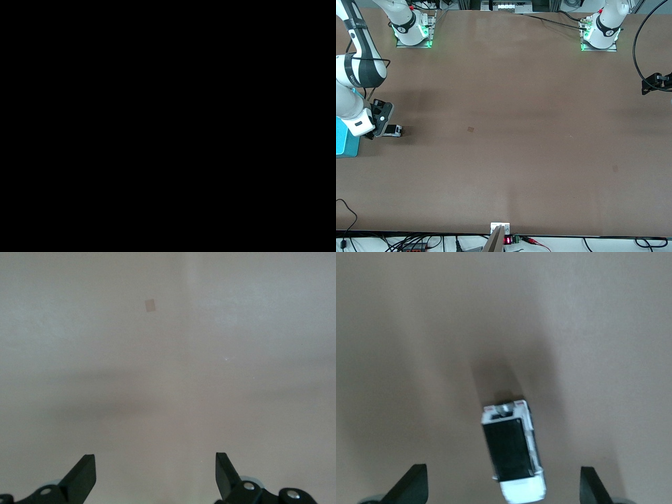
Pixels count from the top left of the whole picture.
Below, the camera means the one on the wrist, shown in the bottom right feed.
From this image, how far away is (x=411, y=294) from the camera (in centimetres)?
30.1

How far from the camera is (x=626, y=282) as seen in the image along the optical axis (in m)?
0.27

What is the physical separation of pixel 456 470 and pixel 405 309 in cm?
20.7

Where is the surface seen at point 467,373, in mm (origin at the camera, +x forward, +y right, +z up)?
(311, -42, 5)

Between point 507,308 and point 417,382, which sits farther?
point 417,382

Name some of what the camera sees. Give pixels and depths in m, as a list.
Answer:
- white jeep toy (511, 451): 0.270 m

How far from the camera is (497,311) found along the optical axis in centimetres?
29.1

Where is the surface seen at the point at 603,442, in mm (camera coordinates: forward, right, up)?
(306, 120, -78)

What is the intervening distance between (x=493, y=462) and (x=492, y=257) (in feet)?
0.72

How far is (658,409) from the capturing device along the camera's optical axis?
288 mm

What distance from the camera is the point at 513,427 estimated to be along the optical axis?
0.862 feet

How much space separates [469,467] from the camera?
33.8 centimetres

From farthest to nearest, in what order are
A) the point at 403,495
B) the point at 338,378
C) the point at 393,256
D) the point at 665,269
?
the point at 338,378, the point at 393,256, the point at 665,269, the point at 403,495

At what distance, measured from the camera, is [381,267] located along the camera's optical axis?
0.981ft

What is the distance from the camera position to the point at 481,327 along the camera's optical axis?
0.977 ft

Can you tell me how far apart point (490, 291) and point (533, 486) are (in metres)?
0.22

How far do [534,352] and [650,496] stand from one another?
0.764 ft

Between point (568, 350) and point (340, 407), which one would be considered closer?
point (568, 350)
